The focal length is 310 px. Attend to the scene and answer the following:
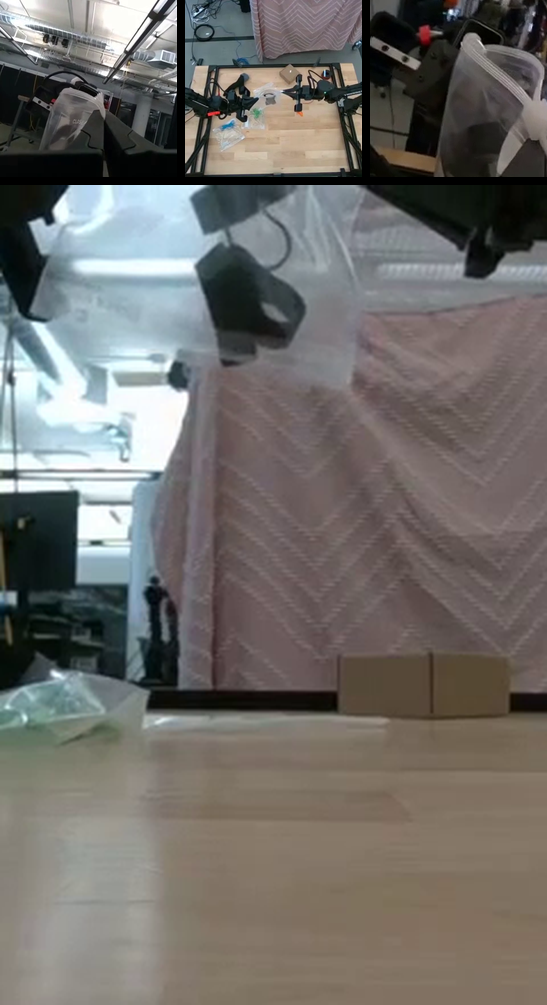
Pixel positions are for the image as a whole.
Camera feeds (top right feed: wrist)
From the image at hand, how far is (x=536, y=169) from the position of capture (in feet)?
0.251

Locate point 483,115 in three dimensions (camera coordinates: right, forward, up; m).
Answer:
(0.012, 0.141, -0.013)

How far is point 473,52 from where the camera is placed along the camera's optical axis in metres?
0.149

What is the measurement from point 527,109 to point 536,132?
0.012 m

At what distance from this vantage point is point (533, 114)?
0.380 ft

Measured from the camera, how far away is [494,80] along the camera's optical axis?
5.32 inches

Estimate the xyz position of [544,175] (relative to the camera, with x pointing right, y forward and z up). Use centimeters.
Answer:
(2.2, 7.4, -2.2)

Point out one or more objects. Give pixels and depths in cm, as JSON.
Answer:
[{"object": "bag", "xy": [484, 131], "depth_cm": 14.0}]

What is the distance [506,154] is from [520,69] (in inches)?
1.51

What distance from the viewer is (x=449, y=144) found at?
0.157 meters

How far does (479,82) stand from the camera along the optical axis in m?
0.143

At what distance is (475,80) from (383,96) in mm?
3765

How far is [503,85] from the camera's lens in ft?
0.429

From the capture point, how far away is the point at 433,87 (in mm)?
265
